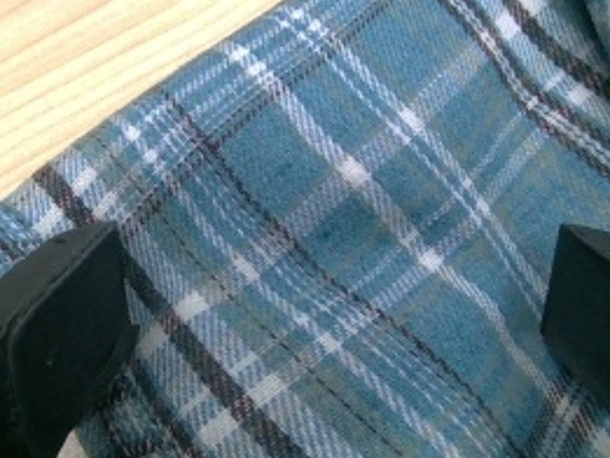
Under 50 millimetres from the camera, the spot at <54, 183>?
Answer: No
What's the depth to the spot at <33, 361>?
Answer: 62 millimetres
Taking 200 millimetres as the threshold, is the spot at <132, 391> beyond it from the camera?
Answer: No
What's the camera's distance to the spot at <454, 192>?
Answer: 106 millimetres
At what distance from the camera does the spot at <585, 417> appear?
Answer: 87 millimetres
